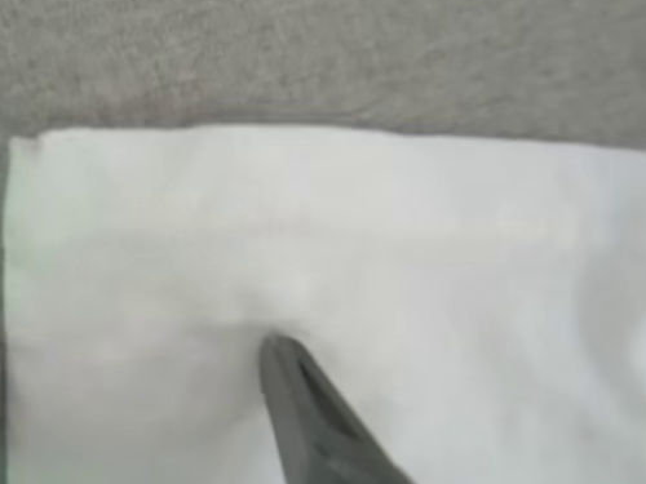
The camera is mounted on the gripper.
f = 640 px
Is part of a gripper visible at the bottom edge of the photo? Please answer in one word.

Yes

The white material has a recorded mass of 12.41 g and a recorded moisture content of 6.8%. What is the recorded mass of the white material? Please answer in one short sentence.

The recorded mass of the white material is 12.41 g.

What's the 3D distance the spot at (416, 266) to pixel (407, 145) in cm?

Estimated: 2.5cm.

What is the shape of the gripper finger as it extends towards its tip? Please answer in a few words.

Tapered, with a blunt tip

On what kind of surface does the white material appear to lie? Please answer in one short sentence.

The white material appears to lie on a grey, textured surface.

